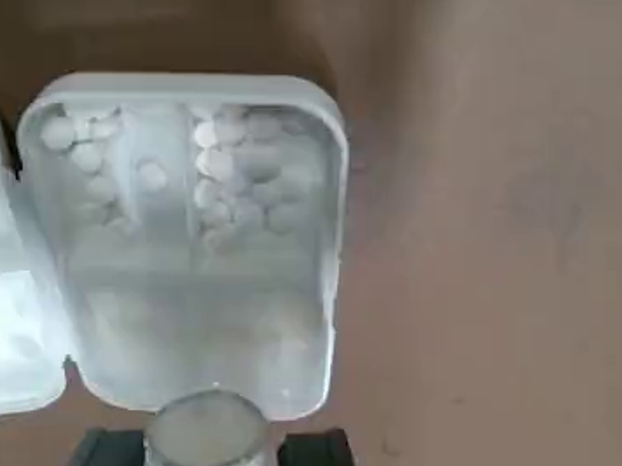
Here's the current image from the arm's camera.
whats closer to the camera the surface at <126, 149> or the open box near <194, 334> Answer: Closer: the surface at <126, 149>
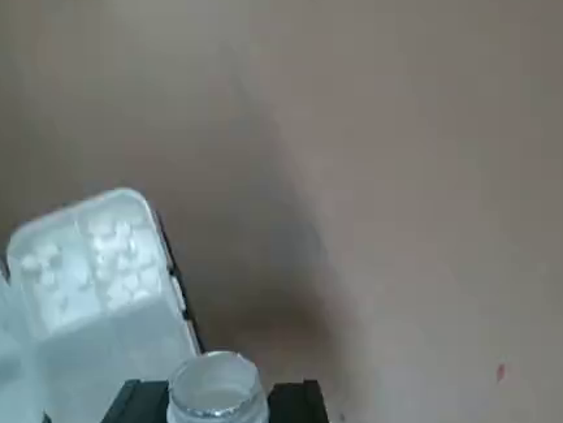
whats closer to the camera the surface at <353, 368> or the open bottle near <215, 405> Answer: Closer: the open bottle near <215, 405>
